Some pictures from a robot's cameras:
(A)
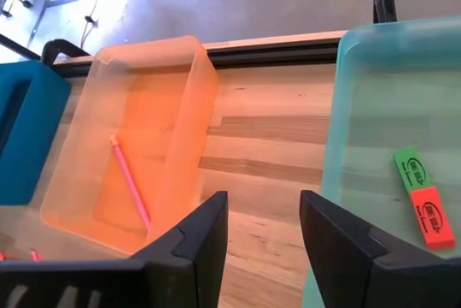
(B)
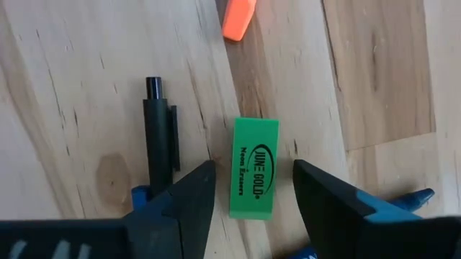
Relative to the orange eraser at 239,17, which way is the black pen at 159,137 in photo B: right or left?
left

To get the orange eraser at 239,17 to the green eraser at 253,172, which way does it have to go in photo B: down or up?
down

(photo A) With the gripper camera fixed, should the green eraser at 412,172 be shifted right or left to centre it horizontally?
left

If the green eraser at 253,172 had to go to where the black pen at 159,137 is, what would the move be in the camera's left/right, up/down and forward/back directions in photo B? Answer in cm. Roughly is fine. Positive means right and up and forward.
[-4, 1, 0]

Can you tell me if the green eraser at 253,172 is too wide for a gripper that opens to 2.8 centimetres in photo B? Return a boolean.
false

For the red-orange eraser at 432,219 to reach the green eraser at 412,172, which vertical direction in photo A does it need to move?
up

